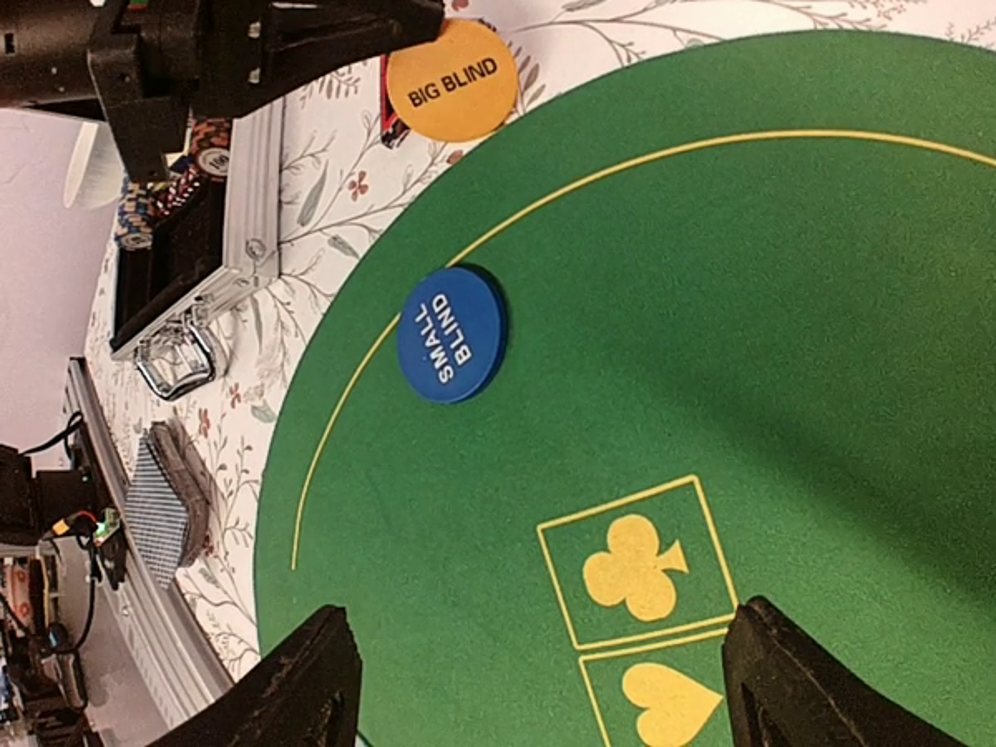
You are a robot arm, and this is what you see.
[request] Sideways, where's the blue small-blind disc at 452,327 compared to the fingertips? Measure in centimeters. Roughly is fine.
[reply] 3 centimeters to the left
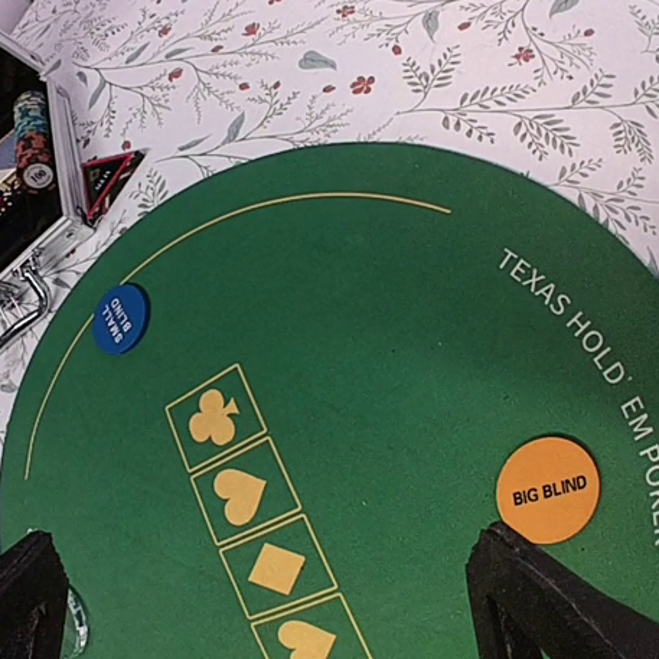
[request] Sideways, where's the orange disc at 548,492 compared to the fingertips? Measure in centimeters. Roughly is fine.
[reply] 13 centimeters to the right
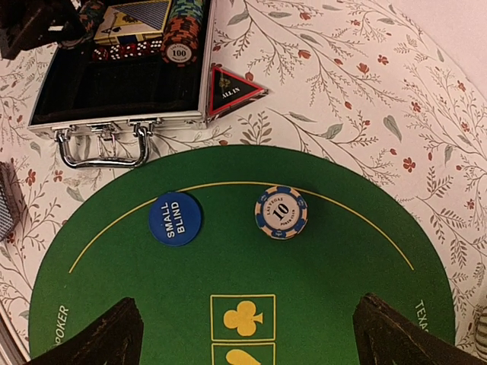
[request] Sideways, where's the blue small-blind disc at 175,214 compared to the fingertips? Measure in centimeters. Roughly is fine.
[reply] 6 centimeters to the left
